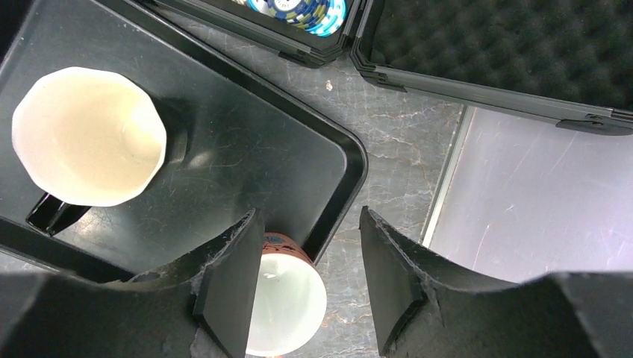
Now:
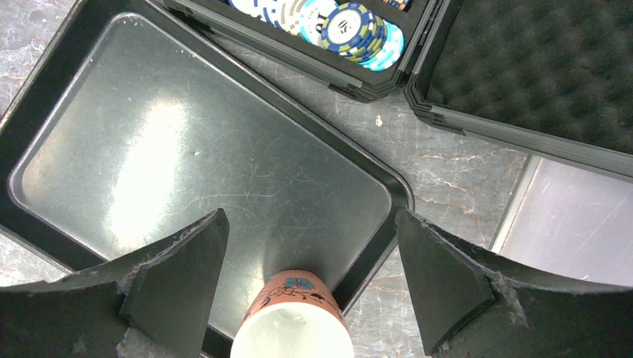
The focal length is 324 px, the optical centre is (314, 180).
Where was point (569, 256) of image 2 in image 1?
[499, 192]
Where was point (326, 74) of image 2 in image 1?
[276, 42]
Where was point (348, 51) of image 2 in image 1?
[295, 18]
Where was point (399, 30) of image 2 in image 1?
out of view
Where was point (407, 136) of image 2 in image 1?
[356, 97]
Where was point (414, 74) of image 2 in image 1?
[358, 38]
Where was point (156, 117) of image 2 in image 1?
hidden
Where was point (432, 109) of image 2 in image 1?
[376, 69]
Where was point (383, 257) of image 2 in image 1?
[343, 211]
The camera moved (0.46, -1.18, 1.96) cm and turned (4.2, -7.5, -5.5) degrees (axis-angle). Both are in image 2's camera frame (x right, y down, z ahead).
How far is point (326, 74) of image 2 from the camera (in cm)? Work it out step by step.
Same point in image 1: (276, 42)
Lens distortion: small
Corrected for the turn = (276, 42) rotated by (-4.2, 7.5, 5.5) degrees = (331, 69)
Disparity in x = 331 − 326 = 5 px, too small to triangulate
Depth ≈ 25.7 cm
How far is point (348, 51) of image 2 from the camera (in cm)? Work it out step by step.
Same point in image 1: (295, 18)
Lens distortion: small
Corrected for the turn = (295, 18) rotated by (-4.2, 7.5, 5.5) degrees = (351, 47)
Disparity in y = 47 − 51 = -4 px, too small to triangulate
Depth ≈ 24.2 cm
